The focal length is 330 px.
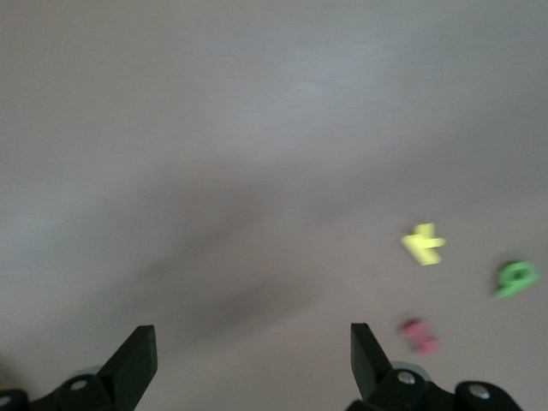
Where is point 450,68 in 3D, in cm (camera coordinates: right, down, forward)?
(12.8, -10.1, 24.0)

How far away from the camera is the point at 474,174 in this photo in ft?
0.85

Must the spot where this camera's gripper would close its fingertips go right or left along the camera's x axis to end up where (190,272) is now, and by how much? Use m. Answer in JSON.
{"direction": "left", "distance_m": 0.056}

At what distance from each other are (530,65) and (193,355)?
344 millimetres

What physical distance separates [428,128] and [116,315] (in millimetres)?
281

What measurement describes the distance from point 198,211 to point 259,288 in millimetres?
79

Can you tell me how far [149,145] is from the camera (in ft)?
0.78

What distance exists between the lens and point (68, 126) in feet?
0.75

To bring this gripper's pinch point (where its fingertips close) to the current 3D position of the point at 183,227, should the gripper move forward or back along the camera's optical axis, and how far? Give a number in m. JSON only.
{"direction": "forward", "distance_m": 0.086}

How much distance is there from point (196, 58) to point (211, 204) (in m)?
0.10

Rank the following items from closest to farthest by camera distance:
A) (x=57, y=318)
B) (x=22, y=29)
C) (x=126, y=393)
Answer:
(x=126, y=393) → (x=22, y=29) → (x=57, y=318)

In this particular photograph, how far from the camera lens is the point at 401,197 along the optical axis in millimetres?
258

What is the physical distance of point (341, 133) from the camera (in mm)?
244

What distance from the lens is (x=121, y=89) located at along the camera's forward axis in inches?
8.96

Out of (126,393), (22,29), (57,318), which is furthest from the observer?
(57,318)

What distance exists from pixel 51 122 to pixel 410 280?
0.30 metres

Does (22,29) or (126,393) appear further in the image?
(22,29)

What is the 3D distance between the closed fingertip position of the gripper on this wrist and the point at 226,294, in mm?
104

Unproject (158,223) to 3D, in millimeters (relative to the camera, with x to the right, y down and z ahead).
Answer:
(-88, 12, 248)

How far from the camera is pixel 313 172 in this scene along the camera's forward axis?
24.9 cm

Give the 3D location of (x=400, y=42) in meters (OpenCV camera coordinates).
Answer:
(0.088, -0.117, 0.234)

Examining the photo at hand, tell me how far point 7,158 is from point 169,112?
0.389 ft

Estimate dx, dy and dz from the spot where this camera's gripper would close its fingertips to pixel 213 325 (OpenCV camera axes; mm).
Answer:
(-40, 37, 104)

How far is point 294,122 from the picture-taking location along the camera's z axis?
0.24 meters

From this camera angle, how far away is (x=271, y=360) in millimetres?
278

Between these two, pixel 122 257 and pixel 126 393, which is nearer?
pixel 126 393
